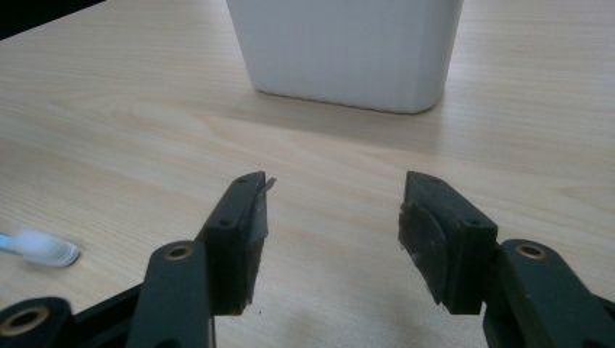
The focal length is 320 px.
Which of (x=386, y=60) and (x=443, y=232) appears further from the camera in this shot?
(x=386, y=60)

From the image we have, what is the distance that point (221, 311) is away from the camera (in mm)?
74

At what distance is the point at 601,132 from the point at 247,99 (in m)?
0.227

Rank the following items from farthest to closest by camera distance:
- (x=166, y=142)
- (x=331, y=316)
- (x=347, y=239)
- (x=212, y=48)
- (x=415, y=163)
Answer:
(x=212, y=48) > (x=166, y=142) > (x=415, y=163) > (x=347, y=239) > (x=331, y=316)

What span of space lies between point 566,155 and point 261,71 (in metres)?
0.199

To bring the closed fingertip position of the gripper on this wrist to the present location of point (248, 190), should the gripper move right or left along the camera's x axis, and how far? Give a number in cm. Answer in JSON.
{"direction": "left", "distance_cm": 2.5}

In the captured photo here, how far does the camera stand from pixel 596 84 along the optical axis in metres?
0.207

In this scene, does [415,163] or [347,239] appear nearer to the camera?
[347,239]

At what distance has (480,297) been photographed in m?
0.072

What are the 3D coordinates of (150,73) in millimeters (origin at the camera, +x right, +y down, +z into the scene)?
(-156, -100, 312)

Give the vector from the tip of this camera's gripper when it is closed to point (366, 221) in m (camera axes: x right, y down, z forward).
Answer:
(0.019, 0.016, 0.039)

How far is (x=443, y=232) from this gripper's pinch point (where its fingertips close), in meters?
0.045

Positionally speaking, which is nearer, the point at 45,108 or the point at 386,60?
the point at 386,60

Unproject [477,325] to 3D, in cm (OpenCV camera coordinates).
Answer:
(6.0, 5.3, 11.0)

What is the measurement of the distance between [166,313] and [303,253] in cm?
9.6

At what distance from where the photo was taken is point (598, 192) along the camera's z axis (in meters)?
0.145

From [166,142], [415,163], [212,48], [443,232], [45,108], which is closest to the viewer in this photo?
[443,232]

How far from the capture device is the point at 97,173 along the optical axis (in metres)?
0.205

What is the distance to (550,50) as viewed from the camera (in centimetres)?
24.9

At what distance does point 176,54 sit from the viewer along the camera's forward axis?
0.339 meters

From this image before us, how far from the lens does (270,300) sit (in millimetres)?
128

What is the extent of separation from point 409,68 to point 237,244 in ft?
0.523

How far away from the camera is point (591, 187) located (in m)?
0.147

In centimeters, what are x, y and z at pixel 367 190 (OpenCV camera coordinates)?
(3.2, 0.9, 16.5)

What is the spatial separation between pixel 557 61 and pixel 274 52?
0.692 feet

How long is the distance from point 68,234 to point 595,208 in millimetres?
259

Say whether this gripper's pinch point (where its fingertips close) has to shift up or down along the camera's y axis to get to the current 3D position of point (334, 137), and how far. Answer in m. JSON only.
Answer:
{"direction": "up", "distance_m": 0.030}
